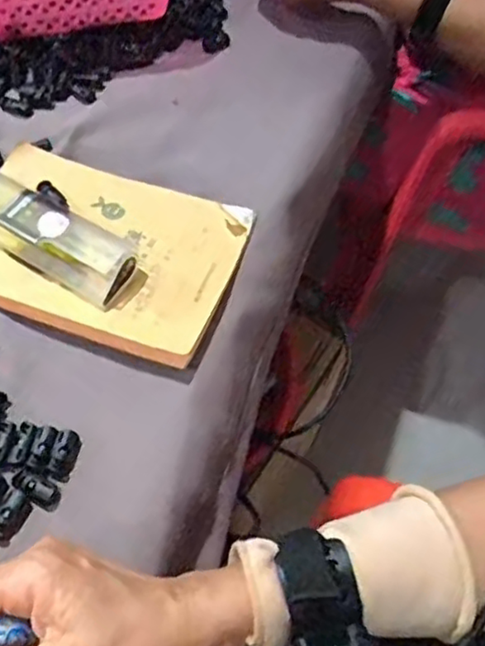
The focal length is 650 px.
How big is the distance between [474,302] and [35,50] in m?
0.85

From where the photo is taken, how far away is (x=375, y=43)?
66.3 centimetres

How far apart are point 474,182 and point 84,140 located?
20.47 inches

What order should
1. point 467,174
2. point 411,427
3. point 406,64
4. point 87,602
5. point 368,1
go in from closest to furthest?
point 87,602 → point 368,1 → point 406,64 → point 467,174 → point 411,427

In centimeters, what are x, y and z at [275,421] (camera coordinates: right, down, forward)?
(3.2, 9.7, 66.1)

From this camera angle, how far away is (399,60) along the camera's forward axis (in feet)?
2.29

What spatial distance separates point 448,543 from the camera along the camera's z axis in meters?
0.34

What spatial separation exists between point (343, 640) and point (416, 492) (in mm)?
83

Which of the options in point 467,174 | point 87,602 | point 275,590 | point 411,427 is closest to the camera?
point 87,602

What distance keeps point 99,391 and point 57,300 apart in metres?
0.07

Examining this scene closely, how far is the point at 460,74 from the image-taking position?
2.358 ft

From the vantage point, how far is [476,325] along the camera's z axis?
1186mm

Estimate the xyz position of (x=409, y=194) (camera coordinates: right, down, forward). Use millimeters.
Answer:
(230, -179, 901)

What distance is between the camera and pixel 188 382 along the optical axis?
0.43 m

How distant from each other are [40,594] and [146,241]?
260mm

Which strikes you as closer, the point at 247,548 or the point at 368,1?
the point at 247,548

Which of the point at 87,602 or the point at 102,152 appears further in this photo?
the point at 102,152

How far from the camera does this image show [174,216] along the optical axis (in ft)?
1.60

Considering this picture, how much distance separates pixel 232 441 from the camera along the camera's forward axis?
0.45 meters

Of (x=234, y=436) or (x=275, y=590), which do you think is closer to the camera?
(x=275, y=590)

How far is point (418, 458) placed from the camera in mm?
1066

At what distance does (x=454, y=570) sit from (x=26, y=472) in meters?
0.24

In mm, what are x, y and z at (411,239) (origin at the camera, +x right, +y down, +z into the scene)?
(264, -132, 1028)
